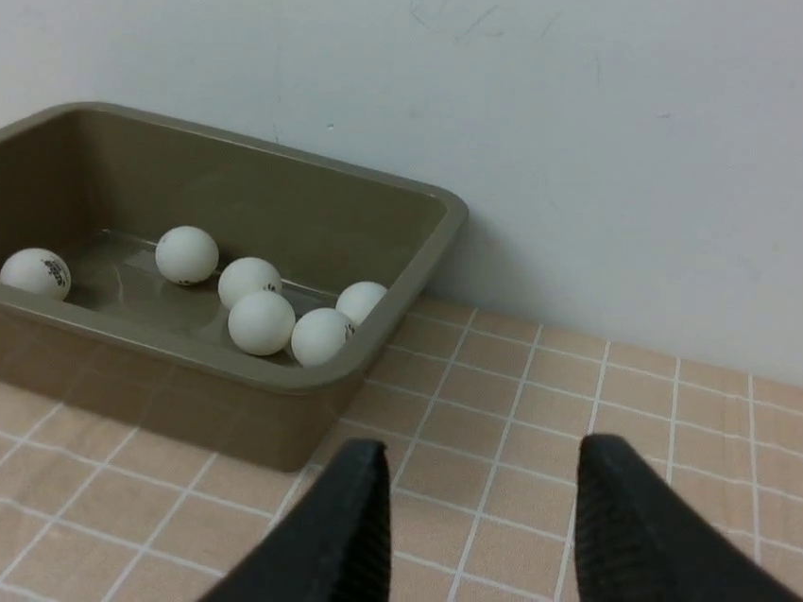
1. How about the ball @ (x=185, y=253), does it exceed 2.8 centimeters across?
A) Yes
B) No
A) Yes
2. What's the distance to the box from the camera position?
A) 42 centimeters
B) 62 centimeters
C) 90 centimeters
B) 62 centimeters
3. How far do you reckon the box @ (x=93, y=175) is from the ball @ (x=185, y=253)?
A) 24 centimeters
B) 11 centimeters
B) 11 centimeters
4. What distance separates the ball @ (x=185, y=253) from the camera?
A) 57 centimeters
B) 29 centimeters
A) 57 centimeters
